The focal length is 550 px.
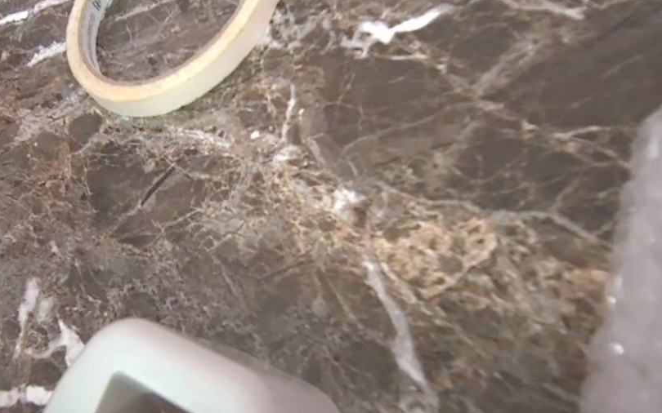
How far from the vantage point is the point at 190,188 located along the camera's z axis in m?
0.18

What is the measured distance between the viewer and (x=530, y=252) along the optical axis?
0.480ft

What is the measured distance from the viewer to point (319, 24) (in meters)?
0.19

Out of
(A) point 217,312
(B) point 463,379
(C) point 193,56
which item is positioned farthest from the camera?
(C) point 193,56

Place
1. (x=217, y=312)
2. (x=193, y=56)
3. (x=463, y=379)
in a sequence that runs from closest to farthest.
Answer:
(x=463, y=379), (x=217, y=312), (x=193, y=56)

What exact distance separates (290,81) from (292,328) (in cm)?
7.9

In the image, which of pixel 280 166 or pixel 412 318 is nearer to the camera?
pixel 412 318

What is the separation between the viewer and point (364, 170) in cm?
16.7

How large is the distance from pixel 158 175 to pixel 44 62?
96 mm

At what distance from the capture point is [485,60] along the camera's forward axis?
172 millimetres

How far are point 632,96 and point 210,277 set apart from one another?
118 mm

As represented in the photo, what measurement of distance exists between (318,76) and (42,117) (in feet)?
0.40

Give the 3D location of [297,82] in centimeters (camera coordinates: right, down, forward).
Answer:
(-1.3, -3.8, 18.7)

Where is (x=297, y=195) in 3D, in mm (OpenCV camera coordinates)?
(-12, -3, 170)

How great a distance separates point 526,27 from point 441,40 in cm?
2.2

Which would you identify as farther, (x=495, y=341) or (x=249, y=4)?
(x=249, y=4)

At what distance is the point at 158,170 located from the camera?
18.8cm

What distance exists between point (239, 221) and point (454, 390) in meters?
0.08

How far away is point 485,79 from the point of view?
169 millimetres

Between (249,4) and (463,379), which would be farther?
(249,4)

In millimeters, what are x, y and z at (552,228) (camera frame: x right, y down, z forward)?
(51, 6, 148)

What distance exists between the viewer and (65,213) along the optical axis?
19.3cm

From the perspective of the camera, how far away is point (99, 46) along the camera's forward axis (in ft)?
0.73
